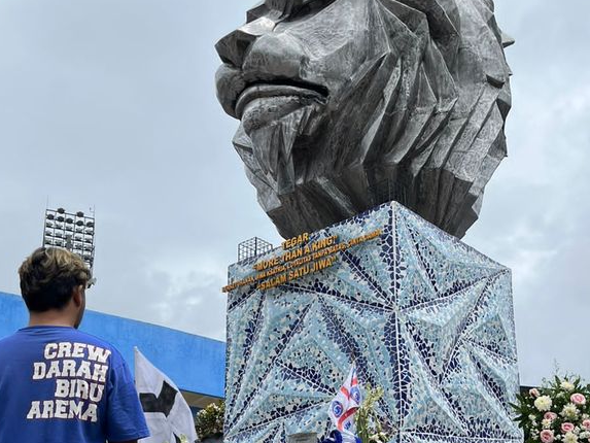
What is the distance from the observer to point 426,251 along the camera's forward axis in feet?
36.6

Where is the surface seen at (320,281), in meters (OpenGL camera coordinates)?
(0.34, -0.81, -11.27)

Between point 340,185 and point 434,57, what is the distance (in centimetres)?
237

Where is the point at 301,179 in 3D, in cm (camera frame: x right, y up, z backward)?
(9, 60, -1206)

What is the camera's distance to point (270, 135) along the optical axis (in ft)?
37.5

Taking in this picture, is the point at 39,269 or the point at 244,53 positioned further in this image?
the point at 244,53

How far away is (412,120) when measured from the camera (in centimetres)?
1202

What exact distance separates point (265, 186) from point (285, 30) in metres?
2.57

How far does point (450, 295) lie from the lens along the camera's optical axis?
11.2 meters

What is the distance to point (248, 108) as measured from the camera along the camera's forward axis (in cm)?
1147

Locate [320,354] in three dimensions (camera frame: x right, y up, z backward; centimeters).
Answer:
(33, -173, -1090)

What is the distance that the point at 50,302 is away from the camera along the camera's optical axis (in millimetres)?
3126

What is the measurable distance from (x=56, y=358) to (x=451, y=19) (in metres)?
10.6

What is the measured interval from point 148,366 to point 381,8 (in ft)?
19.0

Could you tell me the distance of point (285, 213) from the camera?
41.5ft

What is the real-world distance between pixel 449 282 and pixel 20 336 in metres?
8.84

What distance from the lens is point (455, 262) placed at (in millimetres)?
11642

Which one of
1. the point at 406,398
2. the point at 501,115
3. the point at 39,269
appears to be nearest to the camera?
the point at 39,269

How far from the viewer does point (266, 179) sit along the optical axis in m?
13.0

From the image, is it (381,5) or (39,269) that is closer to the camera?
(39,269)

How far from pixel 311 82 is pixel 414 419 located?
178 inches

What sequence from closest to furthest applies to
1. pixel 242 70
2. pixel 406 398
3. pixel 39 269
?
pixel 39 269 → pixel 406 398 → pixel 242 70

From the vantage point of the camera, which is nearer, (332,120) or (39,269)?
(39,269)
